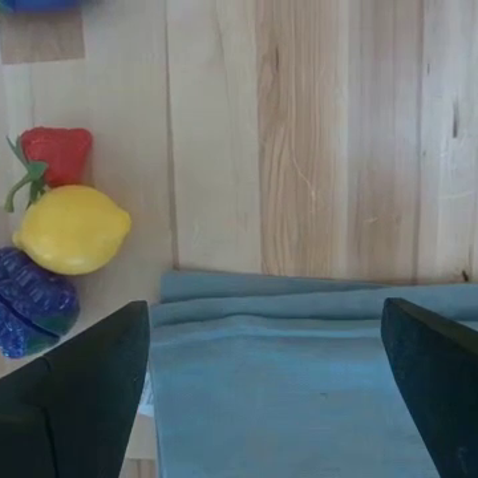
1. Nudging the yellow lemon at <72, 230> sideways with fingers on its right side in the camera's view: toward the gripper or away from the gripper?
away from the gripper
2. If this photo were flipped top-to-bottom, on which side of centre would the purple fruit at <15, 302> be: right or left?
left
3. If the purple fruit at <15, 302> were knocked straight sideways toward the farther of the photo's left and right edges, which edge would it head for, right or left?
right
